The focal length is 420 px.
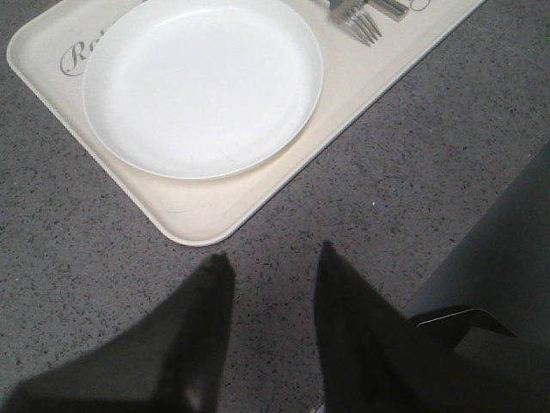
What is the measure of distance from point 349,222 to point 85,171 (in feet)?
0.650

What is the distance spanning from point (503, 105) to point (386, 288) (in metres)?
0.170

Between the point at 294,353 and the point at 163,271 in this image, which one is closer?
the point at 294,353

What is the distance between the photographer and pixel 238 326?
0.262 metres

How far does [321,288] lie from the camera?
112 millimetres

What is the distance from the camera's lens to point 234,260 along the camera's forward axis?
0.923 ft

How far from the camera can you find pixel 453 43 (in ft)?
1.142

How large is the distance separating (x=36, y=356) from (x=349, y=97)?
0.913ft

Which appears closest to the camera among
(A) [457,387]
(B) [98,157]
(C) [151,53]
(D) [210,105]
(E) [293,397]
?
(A) [457,387]

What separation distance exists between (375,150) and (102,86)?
218 millimetres

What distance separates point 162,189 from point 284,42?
158 millimetres

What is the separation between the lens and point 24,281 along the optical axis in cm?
28.3

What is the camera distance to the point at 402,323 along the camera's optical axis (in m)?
0.082

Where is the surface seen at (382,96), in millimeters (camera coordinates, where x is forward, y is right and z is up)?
(330, 84, 71)

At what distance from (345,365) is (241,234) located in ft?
0.670

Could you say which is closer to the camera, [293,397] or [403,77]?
[293,397]

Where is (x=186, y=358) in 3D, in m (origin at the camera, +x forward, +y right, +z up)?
(0.076, -0.016, -0.031)

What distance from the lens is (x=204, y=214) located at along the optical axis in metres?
0.295

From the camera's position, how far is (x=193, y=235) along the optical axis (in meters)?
0.288

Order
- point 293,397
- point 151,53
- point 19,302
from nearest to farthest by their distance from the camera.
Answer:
point 293,397
point 19,302
point 151,53

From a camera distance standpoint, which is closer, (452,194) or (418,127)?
(452,194)

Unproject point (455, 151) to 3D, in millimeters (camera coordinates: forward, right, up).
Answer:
(307, 130, 26)

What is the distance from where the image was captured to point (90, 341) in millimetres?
265
